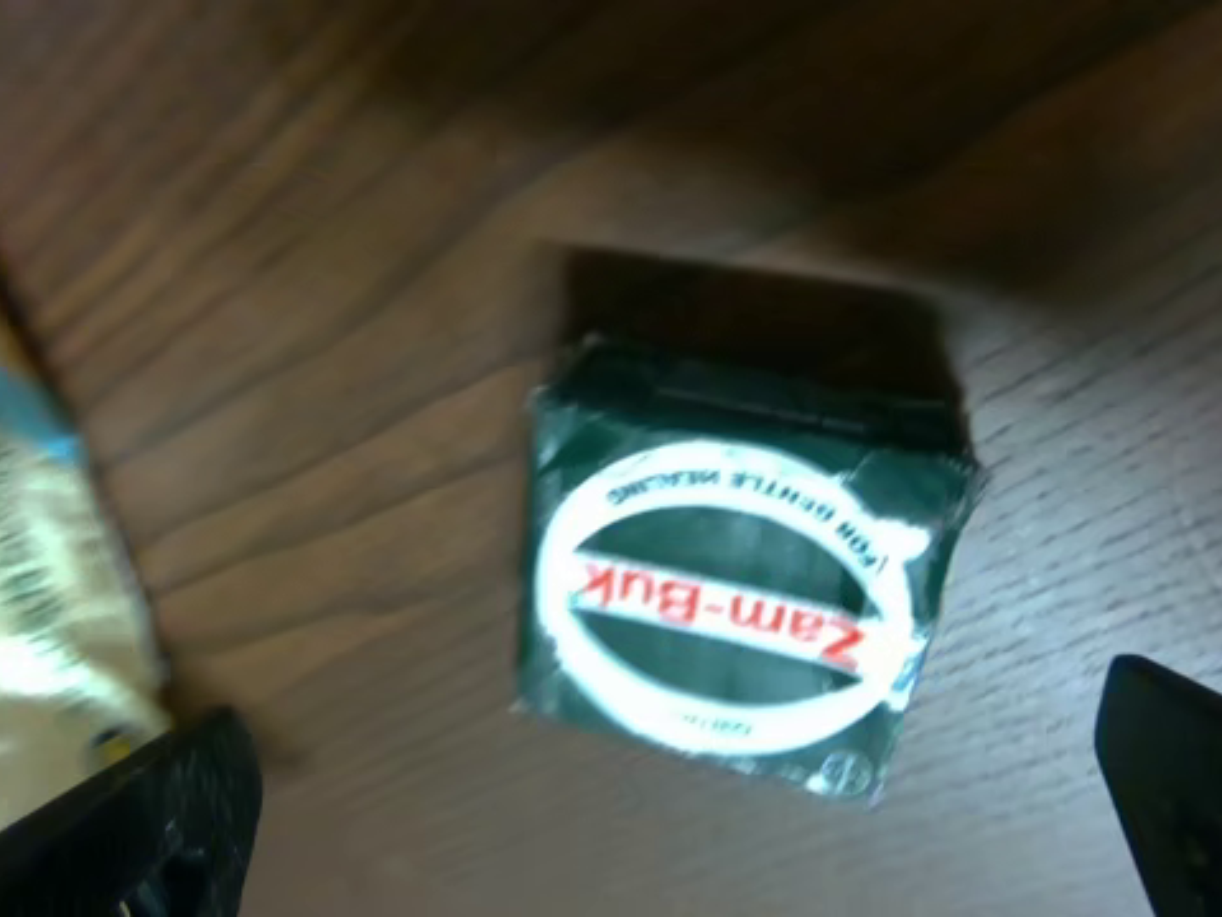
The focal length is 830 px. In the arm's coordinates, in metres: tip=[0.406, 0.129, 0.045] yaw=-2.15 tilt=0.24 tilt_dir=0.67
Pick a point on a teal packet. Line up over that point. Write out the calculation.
Teal packet: at (752, 497)
Where the gripper would land: (695, 627)
Gap right in the image ≈ 0.007 m
Gap up in the image ≈ 0.022 m
Image right, in the arm's axes = (cos(yaw), sin(yaw)) = (cos(-2.15), sin(-2.15)) = (-0.547, -0.837)
Image up, in the arm's axes = (-sin(yaw), cos(yaw)) = (0.837, -0.547)
Move = gap right * image right + gap up * image up = 0.007 * (-0.547, -0.837) + 0.022 * (0.837, -0.547) = (0.015, -0.018) m
Target = tip + move = (0.406, 0.129) + (0.015, -0.018) = (0.421, 0.111) m
Distance to move = sqrt(0.015^2 + (-0.018)^2) = 0.023 m
Lined up before the move (within 0.02 m)? 0.023 >= 0.02, so no
